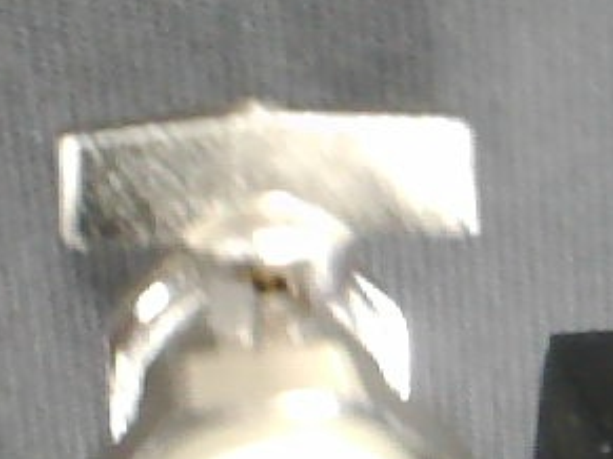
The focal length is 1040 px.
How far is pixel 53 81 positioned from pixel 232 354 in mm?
59

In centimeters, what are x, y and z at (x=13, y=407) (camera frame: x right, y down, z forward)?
(-4.5, 2.7, 15.9)

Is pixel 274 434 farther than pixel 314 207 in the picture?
No

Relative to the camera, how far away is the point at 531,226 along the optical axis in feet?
0.52

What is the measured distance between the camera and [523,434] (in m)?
0.18

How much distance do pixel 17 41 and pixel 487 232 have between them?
0.247 ft

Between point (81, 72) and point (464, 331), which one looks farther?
point (464, 331)

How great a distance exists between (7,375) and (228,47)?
0.06 metres

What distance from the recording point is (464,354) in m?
0.17

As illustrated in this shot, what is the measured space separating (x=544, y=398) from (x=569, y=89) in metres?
0.06

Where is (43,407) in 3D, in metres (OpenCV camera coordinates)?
(-0.040, 0.027, 0.161)

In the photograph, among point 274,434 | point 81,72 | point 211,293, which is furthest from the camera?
point 81,72

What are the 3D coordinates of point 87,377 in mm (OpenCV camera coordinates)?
(-34, 23, 163)

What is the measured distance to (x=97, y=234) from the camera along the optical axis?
0.13 m

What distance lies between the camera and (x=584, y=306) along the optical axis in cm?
16.7

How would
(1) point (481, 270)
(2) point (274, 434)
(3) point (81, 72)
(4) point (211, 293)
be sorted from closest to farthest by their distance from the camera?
1. (2) point (274, 434)
2. (4) point (211, 293)
3. (3) point (81, 72)
4. (1) point (481, 270)

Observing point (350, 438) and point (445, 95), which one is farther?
point (445, 95)

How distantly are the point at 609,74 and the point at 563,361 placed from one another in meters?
0.07

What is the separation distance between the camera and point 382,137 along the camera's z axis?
0.13m

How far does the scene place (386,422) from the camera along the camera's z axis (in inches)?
3.88

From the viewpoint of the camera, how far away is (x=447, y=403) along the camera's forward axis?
177mm

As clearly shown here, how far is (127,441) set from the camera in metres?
0.10

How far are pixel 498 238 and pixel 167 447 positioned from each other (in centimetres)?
8.0
